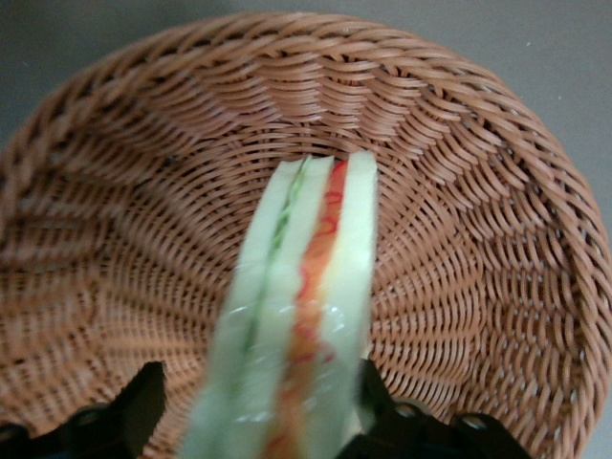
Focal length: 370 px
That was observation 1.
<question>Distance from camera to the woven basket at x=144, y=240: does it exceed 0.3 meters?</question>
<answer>No.</answer>
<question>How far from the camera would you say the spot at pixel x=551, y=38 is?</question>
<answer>0.19 meters.</answer>
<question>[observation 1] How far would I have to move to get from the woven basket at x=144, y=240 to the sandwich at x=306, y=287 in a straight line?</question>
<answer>0.10 meters.</answer>
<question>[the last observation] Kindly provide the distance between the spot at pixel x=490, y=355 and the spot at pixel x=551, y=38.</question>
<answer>0.17 meters.</answer>
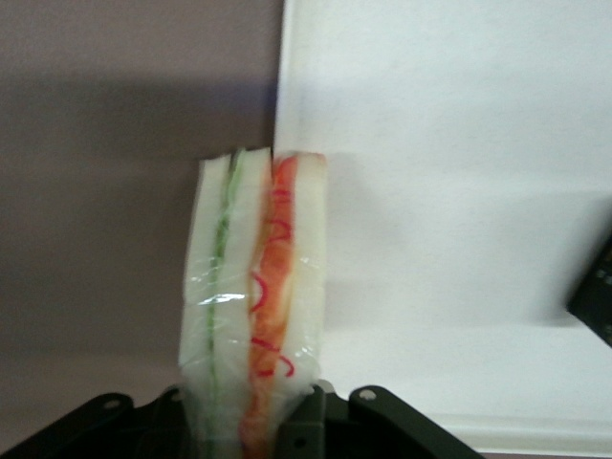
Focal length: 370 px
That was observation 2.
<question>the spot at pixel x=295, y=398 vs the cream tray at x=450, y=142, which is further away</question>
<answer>The cream tray at x=450, y=142.</answer>
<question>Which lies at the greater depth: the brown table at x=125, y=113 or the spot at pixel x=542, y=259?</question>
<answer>The spot at pixel x=542, y=259.</answer>
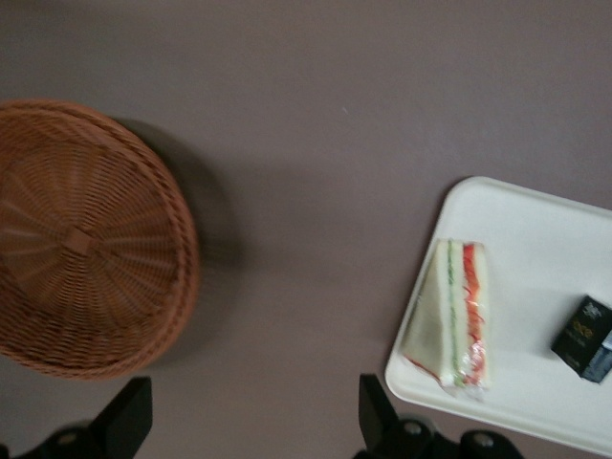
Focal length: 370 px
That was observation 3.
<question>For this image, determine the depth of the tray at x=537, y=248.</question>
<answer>0.39 meters.</answer>
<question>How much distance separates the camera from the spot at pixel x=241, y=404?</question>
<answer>0.46 meters.</answer>
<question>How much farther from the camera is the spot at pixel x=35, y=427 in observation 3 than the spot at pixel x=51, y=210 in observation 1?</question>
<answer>0.33 meters.</answer>
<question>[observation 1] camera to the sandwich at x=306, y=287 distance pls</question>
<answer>0.14 meters.</answer>
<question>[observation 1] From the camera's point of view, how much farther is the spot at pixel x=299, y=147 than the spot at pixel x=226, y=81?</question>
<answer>0.03 meters.</answer>
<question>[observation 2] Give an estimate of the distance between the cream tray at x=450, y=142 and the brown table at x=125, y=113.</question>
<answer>0.15 meters.</answer>
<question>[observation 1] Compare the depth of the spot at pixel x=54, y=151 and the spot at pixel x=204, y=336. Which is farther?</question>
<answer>The spot at pixel x=204, y=336.</answer>
